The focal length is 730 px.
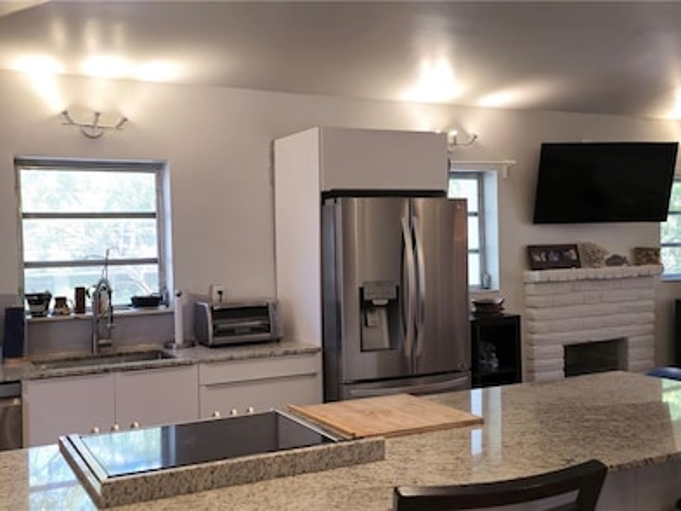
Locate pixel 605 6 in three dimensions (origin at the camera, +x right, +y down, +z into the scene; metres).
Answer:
(1.23, -1.16, 3.50)

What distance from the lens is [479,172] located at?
553 cm

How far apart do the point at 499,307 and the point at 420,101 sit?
153 centimetres

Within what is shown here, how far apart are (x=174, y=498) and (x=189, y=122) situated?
121 inches

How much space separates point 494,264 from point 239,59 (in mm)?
2571

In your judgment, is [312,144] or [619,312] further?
[619,312]

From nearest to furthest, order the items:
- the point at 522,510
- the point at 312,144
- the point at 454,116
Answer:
the point at 522,510 < the point at 312,144 < the point at 454,116

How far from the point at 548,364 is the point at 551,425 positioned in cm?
344

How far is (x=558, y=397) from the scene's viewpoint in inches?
101

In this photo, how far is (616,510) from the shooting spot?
6.85 feet

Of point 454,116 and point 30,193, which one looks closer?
point 30,193

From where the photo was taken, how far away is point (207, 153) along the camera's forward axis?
4334mm

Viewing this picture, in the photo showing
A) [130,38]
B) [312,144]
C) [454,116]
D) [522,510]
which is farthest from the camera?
[454,116]

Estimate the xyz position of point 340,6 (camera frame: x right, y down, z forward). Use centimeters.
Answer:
(0, -111, 324)

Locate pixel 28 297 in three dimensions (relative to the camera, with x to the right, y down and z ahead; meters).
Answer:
(-1.67, 0.22, 3.81)

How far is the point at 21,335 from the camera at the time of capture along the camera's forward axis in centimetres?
364

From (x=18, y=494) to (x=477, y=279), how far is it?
4345 mm

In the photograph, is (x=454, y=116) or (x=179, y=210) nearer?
(x=179, y=210)

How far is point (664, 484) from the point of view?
7.26 ft

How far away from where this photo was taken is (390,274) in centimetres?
405

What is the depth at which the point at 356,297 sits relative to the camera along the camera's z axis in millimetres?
3982

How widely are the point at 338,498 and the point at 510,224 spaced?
168 inches

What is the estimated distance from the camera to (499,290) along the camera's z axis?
17.9 feet
